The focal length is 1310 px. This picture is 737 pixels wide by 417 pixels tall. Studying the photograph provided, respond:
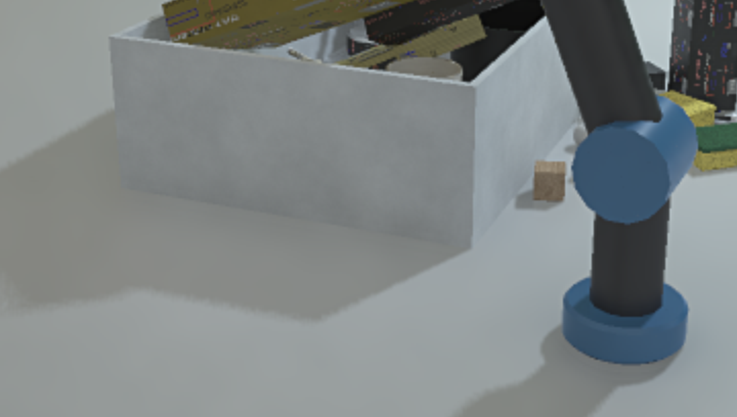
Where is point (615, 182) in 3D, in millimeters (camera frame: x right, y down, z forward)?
(197, -20, 1041)

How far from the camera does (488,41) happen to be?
164.7 centimetres

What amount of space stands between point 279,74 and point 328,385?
36.6 centimetres

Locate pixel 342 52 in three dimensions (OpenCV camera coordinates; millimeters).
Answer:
(-37, -223, 1876)

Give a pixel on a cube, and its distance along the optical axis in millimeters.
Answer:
[549,180], 1393 millimeters

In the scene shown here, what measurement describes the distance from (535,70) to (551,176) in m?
0.120

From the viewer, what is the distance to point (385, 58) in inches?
60.19

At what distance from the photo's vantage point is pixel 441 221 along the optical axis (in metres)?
1.304

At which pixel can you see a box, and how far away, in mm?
(453, 3), 1490 mm

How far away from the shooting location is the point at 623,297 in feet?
3.584

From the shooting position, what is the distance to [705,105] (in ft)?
5.157

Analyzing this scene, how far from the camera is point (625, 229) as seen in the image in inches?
42.03

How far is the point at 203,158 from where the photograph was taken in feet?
4.560

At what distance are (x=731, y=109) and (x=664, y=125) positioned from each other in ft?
2.140

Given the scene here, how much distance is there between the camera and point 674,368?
3.572 ft

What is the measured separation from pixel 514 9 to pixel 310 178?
56.7 cm
